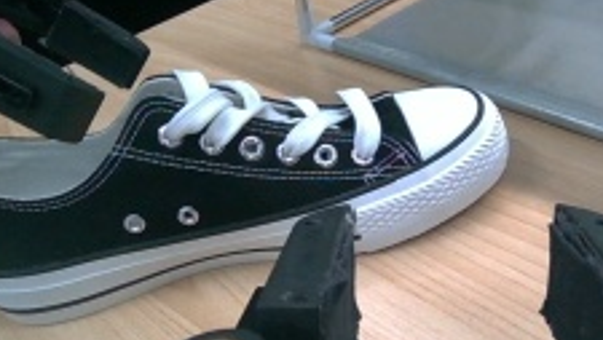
Say the depth of pixel (188, 41). It's roughly 19.9 inches from the lens.
Say the depth of pixel (221, 314). It's roughly 10.2 inches from the lens.
Say the depth of pixel (57, 263). It's roughly 10.4 inches from the lens.
